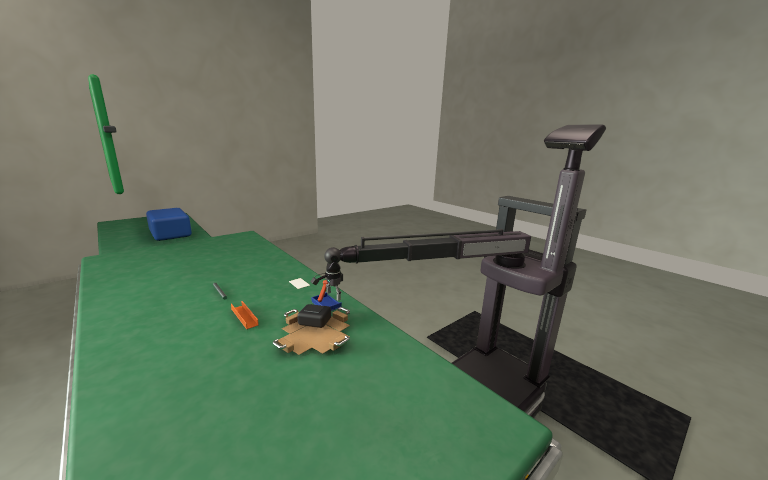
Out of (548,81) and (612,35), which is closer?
(612,35)

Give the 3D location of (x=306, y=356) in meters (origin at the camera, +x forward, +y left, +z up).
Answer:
(1.177, 0.284, -0.427)

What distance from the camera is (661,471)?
167.0cm

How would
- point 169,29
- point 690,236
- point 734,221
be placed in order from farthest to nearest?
point 690,236 → point 734,221 → point 169,29

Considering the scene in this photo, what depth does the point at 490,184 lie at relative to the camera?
23.463ft

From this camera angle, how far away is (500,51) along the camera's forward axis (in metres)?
6.46

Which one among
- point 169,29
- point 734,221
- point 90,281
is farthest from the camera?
point 734,221

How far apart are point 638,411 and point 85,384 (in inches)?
111.26

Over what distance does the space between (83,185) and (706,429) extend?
5.61m

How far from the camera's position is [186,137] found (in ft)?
12.73

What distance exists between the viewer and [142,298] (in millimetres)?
1527

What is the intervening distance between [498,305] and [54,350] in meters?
3.25

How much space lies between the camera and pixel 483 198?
289.31 inches

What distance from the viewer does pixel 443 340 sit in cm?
267.2

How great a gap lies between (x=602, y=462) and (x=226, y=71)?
5052 millimetres

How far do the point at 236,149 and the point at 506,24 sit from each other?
565.7 centimetres

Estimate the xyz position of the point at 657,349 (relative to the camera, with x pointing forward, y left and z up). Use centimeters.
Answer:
(269.3, -229.2, -91.8)

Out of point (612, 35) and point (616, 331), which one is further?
point (612, 35)

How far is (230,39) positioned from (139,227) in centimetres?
262.0

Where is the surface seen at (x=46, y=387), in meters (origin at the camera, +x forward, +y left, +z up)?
(2.076, 2.181, -0.953)

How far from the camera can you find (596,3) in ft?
16.92

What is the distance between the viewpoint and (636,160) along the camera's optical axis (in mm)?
5129

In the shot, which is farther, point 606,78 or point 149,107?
point 606,78
